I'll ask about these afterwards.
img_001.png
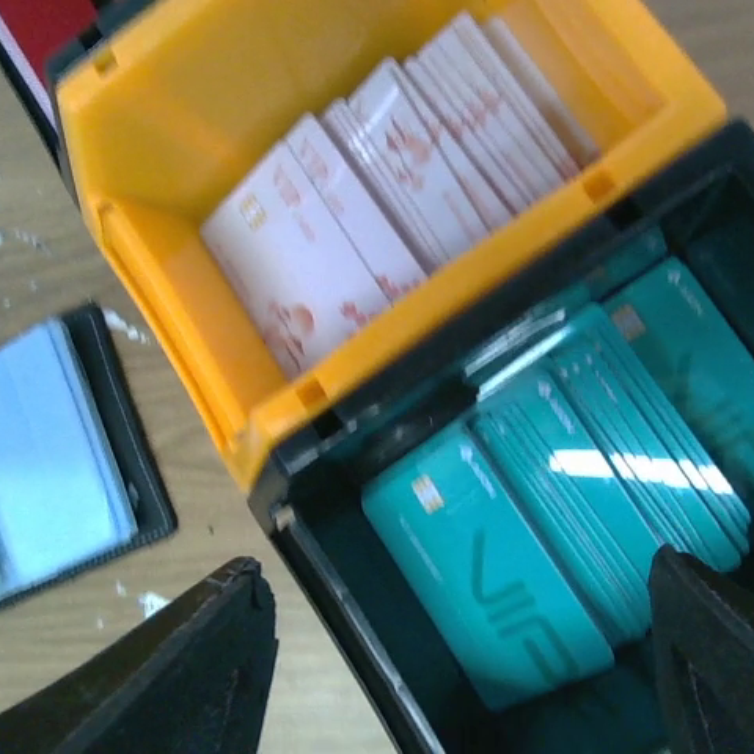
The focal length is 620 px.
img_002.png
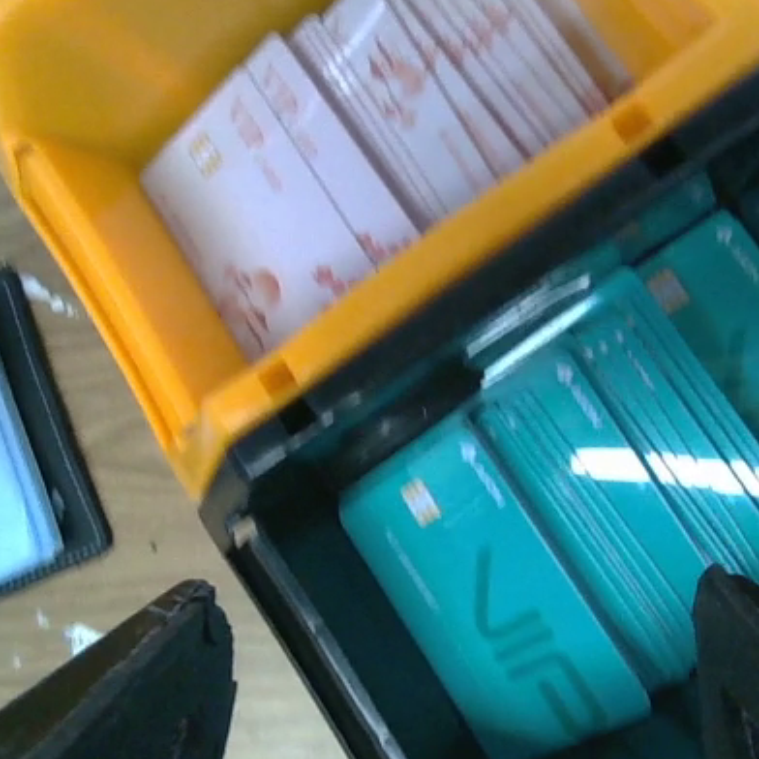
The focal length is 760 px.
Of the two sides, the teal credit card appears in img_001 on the right.
